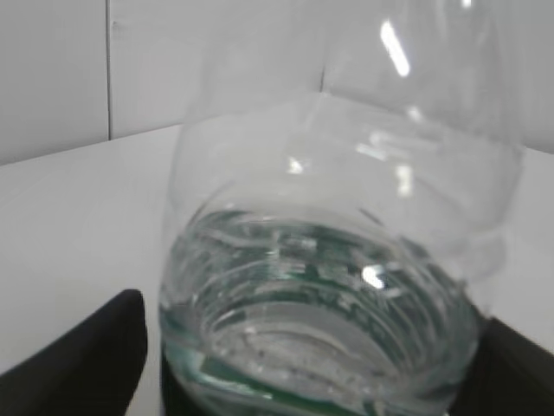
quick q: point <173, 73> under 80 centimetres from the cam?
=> yes
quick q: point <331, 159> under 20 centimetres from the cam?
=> no
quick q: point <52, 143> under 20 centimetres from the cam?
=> no
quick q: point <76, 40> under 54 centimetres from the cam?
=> yes
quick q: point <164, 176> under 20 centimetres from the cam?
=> no
